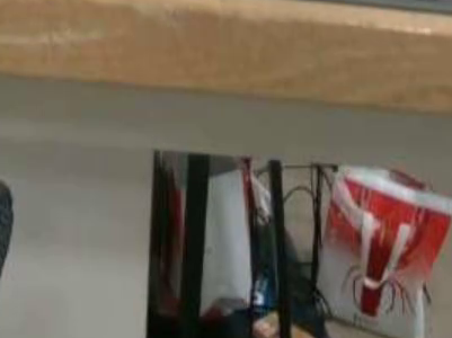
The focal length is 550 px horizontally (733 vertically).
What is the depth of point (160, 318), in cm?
124.3
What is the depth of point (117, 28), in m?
0.171
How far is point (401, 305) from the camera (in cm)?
137.8
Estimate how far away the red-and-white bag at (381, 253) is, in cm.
130.9
